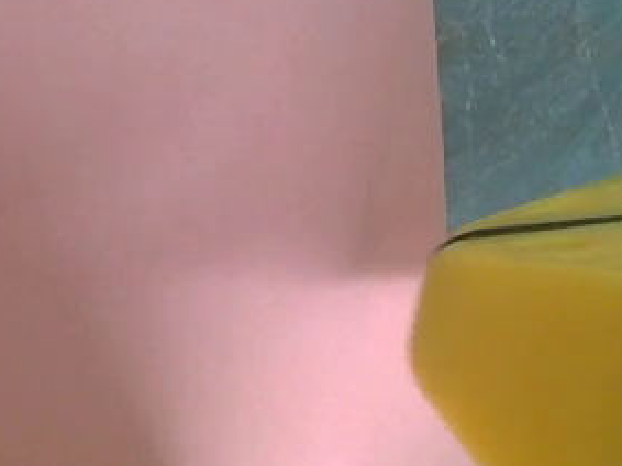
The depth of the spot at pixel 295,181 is 9 centimeters.
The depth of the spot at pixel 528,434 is 8 centimeters.
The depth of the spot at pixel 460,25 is 11 centimeters.
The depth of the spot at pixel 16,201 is 7 centimeters.
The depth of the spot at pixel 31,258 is 7 centimeters.
